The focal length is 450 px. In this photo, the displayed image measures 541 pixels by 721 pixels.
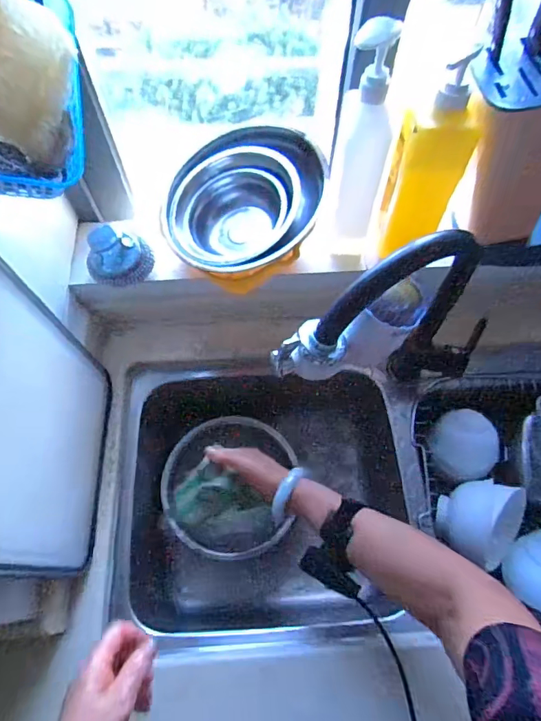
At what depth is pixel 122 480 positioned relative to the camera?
63.1 cm

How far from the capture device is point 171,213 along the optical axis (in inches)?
23.74

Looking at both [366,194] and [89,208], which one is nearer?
[366,194]

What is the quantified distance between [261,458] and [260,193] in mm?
344

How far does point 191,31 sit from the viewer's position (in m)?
0.670

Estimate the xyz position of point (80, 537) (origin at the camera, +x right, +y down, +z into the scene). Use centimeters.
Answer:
(-23.6, 22.1, 56.4)

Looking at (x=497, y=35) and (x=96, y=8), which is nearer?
(x=497, y=35)

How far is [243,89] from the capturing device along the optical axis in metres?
0.694

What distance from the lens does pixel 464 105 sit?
0.459 metres

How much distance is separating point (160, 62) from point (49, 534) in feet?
2.235

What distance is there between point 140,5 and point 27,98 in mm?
408

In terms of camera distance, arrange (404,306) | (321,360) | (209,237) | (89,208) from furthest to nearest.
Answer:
(89,208)
(209,237)
(321,360)
(404,306)

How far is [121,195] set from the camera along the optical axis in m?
0.702

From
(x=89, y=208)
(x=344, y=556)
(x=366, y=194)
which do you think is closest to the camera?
(x=344, y=556)

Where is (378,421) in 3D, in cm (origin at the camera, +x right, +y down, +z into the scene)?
(17.0, 9.5, 70.9)

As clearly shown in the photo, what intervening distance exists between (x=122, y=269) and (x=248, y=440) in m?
0.344

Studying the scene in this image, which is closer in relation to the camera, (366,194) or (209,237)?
(366,194)

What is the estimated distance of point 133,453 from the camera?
0.658 m

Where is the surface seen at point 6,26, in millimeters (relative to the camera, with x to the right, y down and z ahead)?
(-208, -264, 357)

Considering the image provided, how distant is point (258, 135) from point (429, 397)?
1.441 ft

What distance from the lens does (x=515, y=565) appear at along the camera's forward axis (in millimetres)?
613

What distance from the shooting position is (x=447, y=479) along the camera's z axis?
67.5cm

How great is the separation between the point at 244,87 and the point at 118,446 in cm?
57.2
